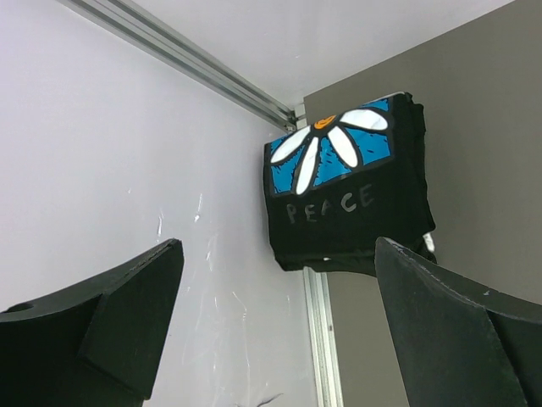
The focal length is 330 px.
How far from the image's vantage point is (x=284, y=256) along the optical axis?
20.40 inches

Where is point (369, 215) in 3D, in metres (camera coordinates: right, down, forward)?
(0.122, 0.015, 0.429)

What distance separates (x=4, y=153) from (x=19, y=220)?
57 mm

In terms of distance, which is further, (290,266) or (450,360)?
(290,266)

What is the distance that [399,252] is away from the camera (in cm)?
12.1

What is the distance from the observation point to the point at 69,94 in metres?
0.323

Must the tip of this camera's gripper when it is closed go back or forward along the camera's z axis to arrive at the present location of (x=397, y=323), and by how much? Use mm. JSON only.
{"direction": "back", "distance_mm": 29}

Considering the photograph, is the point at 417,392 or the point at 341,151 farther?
the point at 341,151

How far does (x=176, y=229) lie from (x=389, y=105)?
30.3 cm

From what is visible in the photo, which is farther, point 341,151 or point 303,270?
point 303,270

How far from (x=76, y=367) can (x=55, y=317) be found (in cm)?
1.5

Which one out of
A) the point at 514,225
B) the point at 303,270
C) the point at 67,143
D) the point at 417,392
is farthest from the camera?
the point at 303,270

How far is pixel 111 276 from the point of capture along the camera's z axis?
0.325 feet

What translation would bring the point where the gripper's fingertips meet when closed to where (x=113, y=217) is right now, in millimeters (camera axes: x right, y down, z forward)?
(-166, -5, 185)

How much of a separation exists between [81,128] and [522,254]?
1.637 feet

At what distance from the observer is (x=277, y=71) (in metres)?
0.524

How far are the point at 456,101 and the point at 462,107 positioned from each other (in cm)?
1.2

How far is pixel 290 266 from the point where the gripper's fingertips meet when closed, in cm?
40.2

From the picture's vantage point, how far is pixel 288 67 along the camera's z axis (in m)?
0.516

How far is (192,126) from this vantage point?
0.452 metres

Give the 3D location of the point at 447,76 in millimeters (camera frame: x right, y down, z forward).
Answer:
(239, -176, 454)

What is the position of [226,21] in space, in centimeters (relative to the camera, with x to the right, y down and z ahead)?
(-6.2, -23.3, 42.1)

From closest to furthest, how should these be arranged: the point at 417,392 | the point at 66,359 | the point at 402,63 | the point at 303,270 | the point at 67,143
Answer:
the point at 66,359 → the point at 417,392 → the point at 67,143 → the point at 402,63 → the point at 303,270

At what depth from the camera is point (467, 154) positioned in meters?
0.426

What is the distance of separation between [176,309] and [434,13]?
1.620ft

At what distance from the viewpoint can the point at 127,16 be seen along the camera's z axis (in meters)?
0.376

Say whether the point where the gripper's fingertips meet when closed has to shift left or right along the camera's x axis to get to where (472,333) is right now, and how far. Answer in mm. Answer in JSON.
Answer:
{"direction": "right", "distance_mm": 43}
